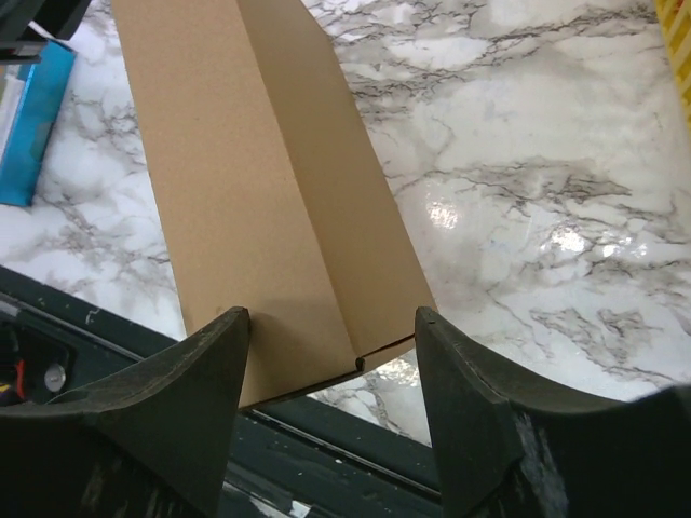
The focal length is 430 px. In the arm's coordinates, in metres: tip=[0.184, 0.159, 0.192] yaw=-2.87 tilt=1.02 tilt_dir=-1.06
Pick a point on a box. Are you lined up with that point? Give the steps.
Box: at (284, 227)
Spot straight below the gripper: (331, 317)
Offset right in the image ≈ -0.018 m
Offset up in the image ≈ 0.033 m
Image right, in the arm's axes = (cos(yaw), sin(yaw)) = (cos(-2.87), sin(-2.87)) = (-0.963, -0.268)
Image up, in the arm's axes = (-sin(yaw), cos(yaw)) = (0.268, -0.963)
Move = offset right · image right + offset up · image up = -0.018 · (-0.963, -0.268) + 0.033 · (0.268, -0.963) = (0.026, -0.027) m
New position = tip + move = (0.184, 0.159) + (0.026, -0.027) = (0.210, 0.132) m
Length of the move = √(0.026² + (-0.027)²) = 0.037 m
Lined up (within 0.02 m)? 0.037 ≥ 0.02, so no
